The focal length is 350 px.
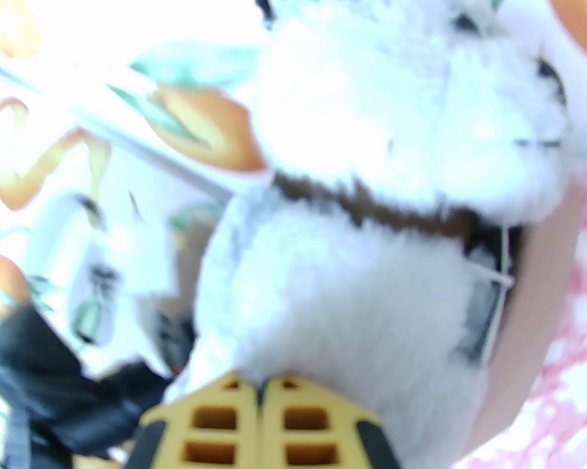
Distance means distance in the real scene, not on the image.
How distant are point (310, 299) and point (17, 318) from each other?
178 millimetres

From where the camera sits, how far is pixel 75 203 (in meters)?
0.60

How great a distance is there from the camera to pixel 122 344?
2.116 ft

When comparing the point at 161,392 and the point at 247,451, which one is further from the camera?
the point at 161,392

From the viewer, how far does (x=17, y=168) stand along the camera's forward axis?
516 millimetres

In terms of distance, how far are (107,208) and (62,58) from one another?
0.34m

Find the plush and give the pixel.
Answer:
(391, 176)

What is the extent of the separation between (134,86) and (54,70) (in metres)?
0.20

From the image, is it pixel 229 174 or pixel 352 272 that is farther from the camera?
pixel 229 174

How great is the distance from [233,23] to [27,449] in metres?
0.45

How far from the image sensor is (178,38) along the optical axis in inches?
14.53

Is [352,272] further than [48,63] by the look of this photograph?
No

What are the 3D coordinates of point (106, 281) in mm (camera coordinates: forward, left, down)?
(637, 395, 106)

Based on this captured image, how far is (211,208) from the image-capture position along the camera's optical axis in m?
0.81

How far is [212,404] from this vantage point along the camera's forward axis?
2.74 inches

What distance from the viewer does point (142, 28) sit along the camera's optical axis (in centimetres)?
35.6

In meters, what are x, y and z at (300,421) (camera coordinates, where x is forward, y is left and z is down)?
(0.073, -0.003, 0.046)

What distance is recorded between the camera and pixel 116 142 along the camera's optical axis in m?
0.65
